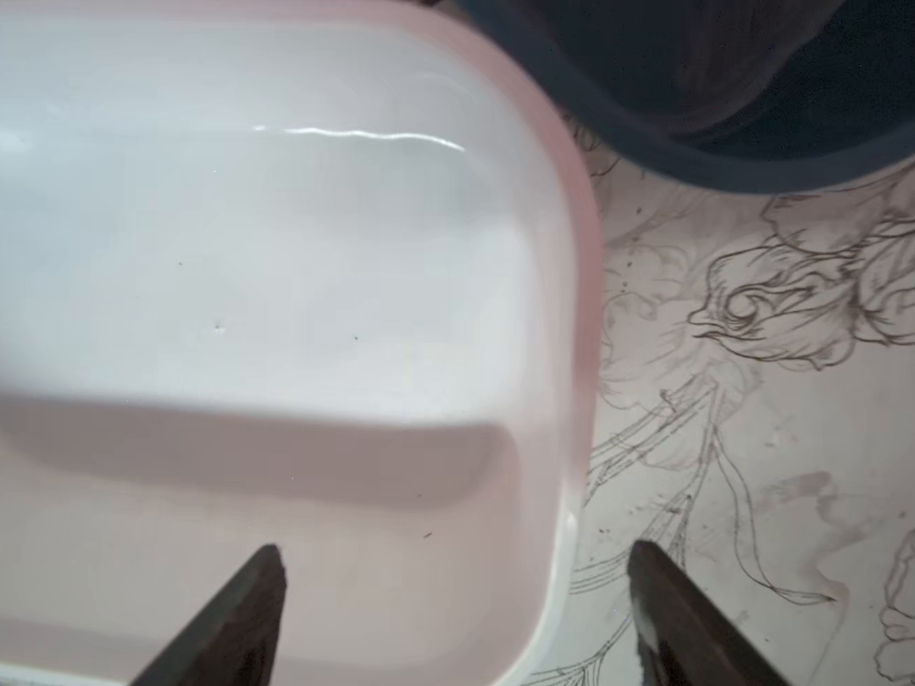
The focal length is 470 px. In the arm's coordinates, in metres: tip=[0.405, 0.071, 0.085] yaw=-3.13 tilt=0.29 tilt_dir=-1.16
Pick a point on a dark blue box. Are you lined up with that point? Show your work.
Dark blue box: pixel (739, 44)
Where the gripper would land: (486, 410)
Offset right in the picture: about 0.072 m
Offset up in the picture: about 0.113 m
Picture right, in the arm's axes = (cos(yaw), sin(yaw)) = (cos(-3.13), sin(-3.13)) = (-1.000, -0.012)
Picture up, in the arm's axes = (-sin(yaw), cos(yaw)) = (0.012, -1.000)
Move = offset right * picture right + offset up * picture up = 0.072 * (-1.000, -0.012) + 0.113 * (0.012, -1.000) = (-0.071, -0.114) m
New position = tip + move = (0.405, 0.071) + (-0.071, -0.114) = (0.334, -0.043) m
Length of the move = sqrt((-0.071)^2 + (-0.114)^2) = 0.134 m
Lined up (within 0.02 m)? 0.134 >= 0.02, so no
